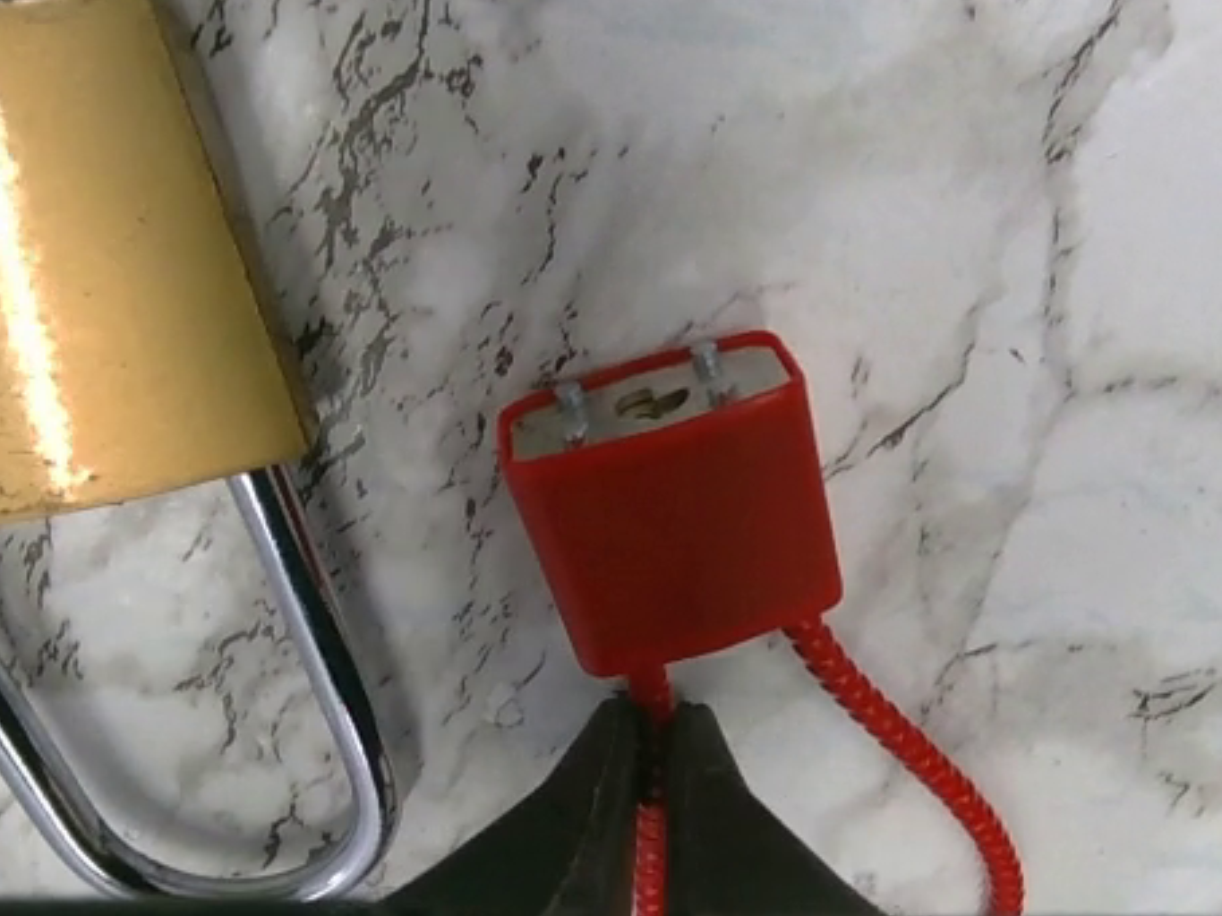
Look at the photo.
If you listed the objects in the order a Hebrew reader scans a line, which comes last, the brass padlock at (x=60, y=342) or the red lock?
The brass padlock.
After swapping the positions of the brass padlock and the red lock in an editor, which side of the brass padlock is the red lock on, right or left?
Left.
